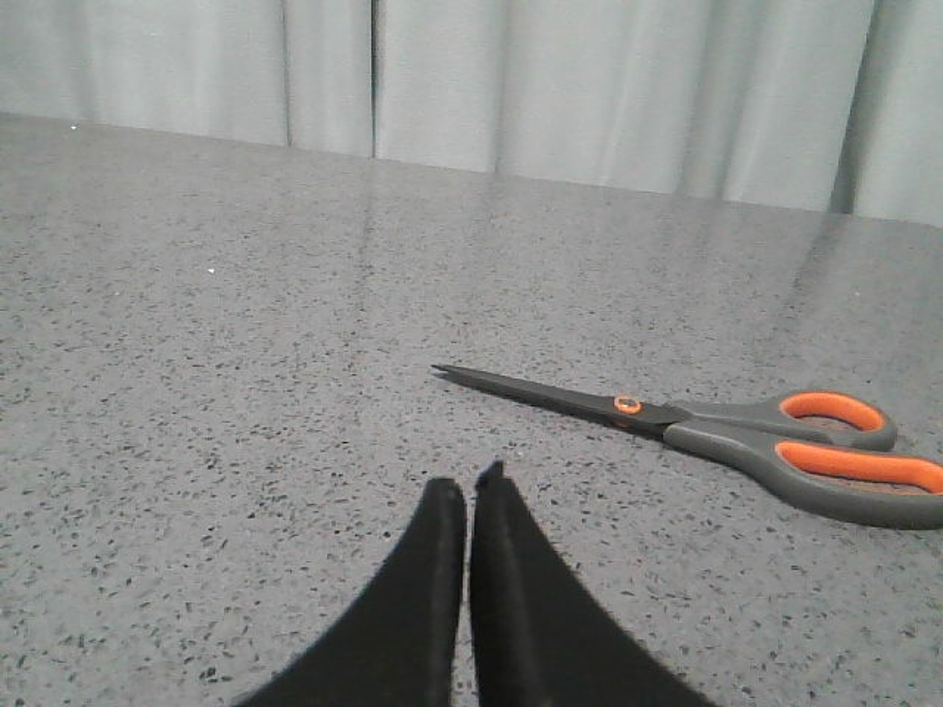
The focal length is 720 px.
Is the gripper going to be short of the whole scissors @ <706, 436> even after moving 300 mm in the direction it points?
No
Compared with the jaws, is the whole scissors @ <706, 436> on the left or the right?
That's right.
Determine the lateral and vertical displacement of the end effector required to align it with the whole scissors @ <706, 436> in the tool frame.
Move the gripper 90 mm right and 63 mm down.
